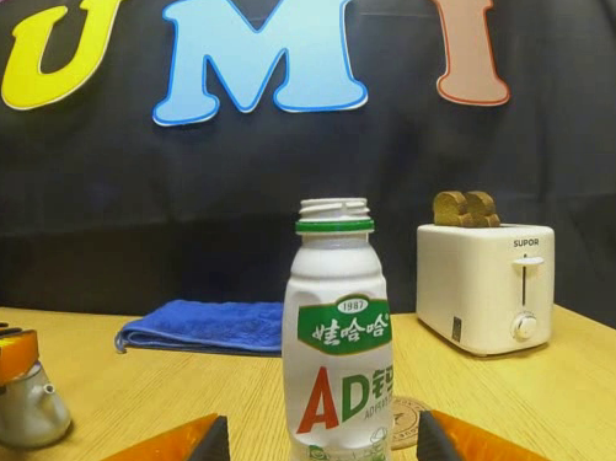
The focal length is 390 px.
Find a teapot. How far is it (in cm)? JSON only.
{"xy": [28, 413], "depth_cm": 21.9}
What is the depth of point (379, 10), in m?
0.565
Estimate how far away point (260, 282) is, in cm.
64.7
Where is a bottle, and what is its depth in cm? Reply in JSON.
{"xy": [338, 354], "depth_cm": 18.0}
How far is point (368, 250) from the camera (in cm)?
18.8
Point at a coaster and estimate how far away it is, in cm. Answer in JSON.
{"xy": [407, 422], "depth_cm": 29.8}
